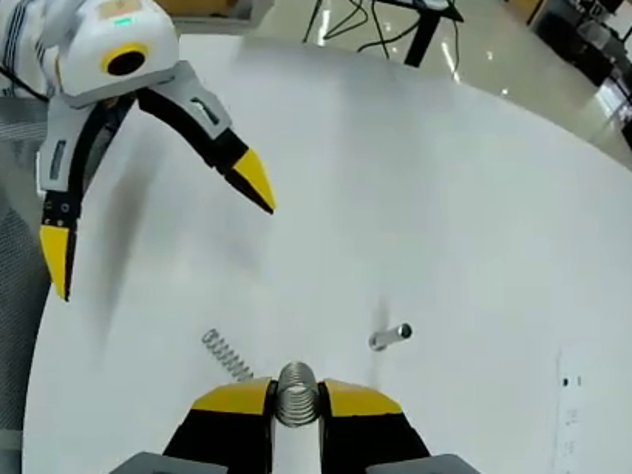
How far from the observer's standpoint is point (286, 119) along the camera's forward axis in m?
0.373

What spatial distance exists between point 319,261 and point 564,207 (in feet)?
1.368

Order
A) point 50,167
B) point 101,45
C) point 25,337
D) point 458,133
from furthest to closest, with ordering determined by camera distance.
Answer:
1. point 458,133
2. point 25,337
3. point 50,167
4. point 101,45

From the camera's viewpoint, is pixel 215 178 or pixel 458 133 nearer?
pixel 215 178

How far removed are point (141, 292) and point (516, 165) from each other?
0.513 m

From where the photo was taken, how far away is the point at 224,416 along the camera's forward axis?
7.8 cm

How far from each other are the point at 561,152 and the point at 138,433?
2.450 feet

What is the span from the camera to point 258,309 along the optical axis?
270mm

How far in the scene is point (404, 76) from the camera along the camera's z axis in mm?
462

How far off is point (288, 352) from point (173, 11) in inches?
90.03

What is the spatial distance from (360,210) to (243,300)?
0.484ft

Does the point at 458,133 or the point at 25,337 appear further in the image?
the point at 458,133

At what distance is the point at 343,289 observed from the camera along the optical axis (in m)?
0.292

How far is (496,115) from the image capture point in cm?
47.2

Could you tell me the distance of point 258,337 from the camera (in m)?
0.259

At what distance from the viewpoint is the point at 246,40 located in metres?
0.443

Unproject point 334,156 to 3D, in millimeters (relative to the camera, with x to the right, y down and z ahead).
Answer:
(21, -90, 357)

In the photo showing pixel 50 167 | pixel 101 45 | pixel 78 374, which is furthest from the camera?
pixel 78 374

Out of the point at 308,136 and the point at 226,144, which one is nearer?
the point at 226,144

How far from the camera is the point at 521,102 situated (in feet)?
6.353

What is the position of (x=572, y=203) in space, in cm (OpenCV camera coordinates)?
(43.0, -5.7, 42.1)

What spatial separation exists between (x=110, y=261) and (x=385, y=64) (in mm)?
479

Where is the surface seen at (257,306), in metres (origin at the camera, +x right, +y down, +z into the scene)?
(-0.049, 0.059, 0.271)
